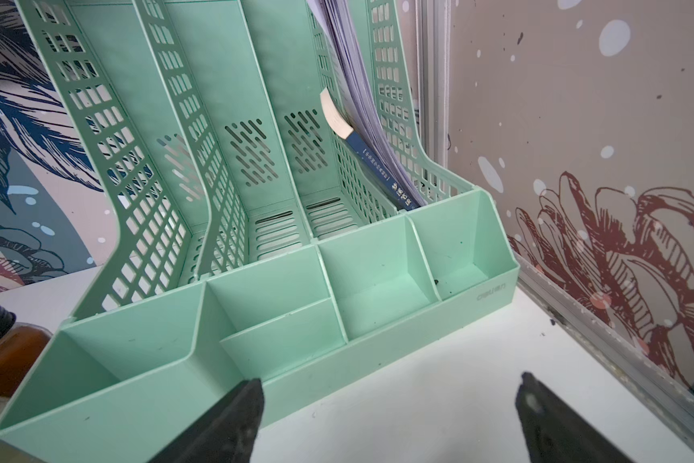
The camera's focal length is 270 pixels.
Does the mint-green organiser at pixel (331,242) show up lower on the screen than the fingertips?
no
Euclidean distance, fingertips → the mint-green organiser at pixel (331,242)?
roughly 14.2 cm
